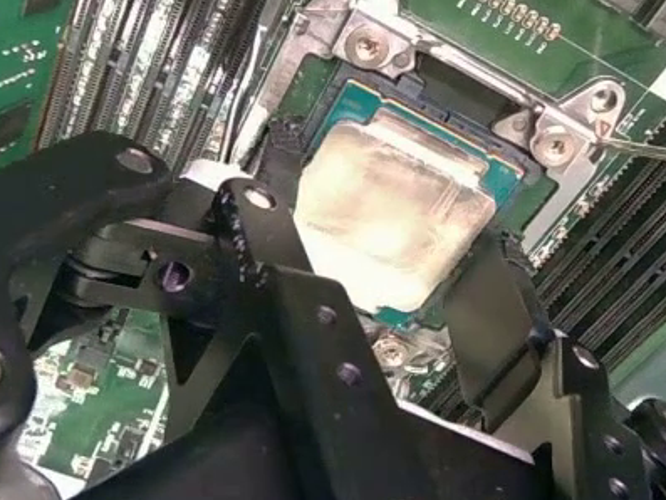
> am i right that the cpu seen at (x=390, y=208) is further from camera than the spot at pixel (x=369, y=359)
Yes
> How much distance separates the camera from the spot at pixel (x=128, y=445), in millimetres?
Looks like 214 mm.
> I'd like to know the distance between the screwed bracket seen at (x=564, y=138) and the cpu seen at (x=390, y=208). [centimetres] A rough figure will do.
Roughly 4 cm.
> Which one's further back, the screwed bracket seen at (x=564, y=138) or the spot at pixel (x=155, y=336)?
The spot at pixel (x=155, y=336), I'd say.
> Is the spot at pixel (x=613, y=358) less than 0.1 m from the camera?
No
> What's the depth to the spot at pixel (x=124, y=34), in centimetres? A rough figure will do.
Somewhere near 14 cm.
